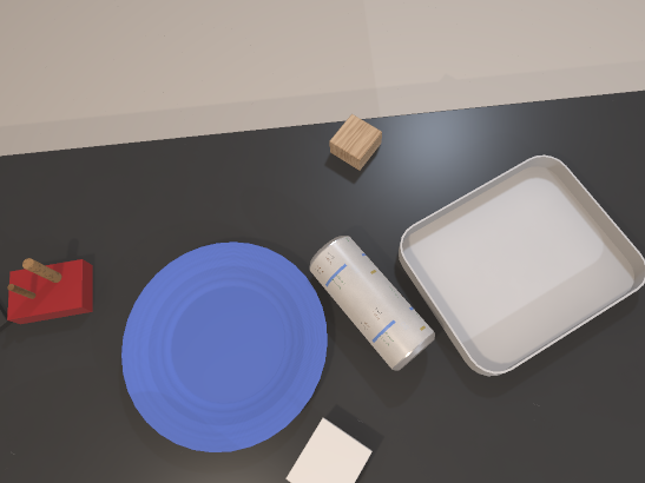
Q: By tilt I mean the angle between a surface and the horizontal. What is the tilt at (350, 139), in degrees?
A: 0
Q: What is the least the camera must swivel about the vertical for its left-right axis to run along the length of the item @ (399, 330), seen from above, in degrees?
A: 51
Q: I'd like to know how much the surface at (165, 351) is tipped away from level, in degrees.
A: 21
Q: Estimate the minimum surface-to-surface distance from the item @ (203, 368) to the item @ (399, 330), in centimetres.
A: 0.7
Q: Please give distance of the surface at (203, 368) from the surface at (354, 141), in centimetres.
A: 28.5
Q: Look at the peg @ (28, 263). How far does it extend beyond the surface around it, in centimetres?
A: 5.1
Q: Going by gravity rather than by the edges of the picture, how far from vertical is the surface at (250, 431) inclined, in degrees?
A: 65
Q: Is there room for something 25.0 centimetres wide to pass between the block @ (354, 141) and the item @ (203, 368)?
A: Nope
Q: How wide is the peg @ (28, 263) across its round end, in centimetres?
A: 1.1
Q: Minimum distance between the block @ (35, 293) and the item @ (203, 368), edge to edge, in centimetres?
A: 5.0
